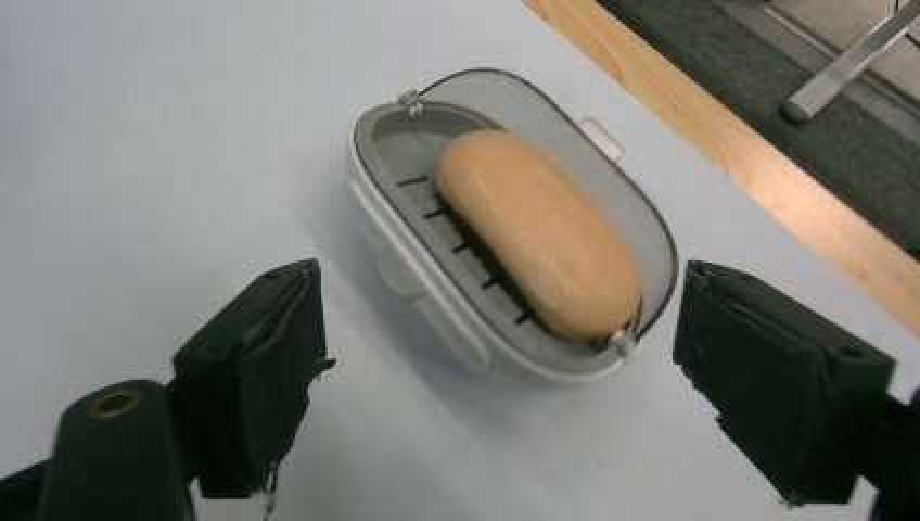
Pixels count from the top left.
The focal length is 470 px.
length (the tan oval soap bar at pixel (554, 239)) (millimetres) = 86
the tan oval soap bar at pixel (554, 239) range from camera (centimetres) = 15.4
